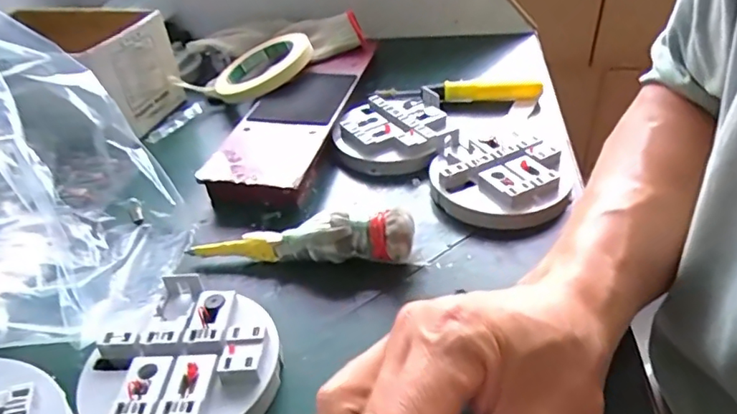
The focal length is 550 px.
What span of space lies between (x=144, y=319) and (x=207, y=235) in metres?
0.105

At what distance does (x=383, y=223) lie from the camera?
350 mm

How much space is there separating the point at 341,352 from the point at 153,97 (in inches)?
14.01

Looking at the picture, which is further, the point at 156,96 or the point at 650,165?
the point at 156,96

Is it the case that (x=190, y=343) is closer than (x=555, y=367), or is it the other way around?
(x=555, y=367)

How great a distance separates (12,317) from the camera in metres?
0.321

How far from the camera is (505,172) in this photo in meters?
0.400

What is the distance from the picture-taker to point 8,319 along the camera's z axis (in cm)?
32.0

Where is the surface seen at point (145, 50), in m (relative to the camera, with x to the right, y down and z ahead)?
(-0.216, -0.152, 0.529)

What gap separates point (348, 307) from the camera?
1.109 feet

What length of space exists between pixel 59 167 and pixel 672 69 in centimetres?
46.9

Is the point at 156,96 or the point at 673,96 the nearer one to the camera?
the point at 673,96

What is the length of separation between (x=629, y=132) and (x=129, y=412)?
0.331 metres

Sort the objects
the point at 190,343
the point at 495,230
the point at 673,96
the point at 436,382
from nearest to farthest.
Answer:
the point at 436,382, the point at 190,343, the point at 673,96, the point at 495,230

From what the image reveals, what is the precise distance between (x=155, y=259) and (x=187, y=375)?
11.9 cm

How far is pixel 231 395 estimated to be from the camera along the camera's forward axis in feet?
0.901

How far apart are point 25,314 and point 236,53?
37.7 centimetres

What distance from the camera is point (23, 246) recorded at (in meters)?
0.370

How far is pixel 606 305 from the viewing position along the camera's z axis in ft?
0.808

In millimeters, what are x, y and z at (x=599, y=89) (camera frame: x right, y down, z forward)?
(644, -326, 1522)

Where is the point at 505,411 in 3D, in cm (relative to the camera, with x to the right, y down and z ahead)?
(5.1, 7.6, 20.2)

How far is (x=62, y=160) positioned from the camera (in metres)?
0.468

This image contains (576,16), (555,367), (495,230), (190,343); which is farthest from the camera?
(576,16)
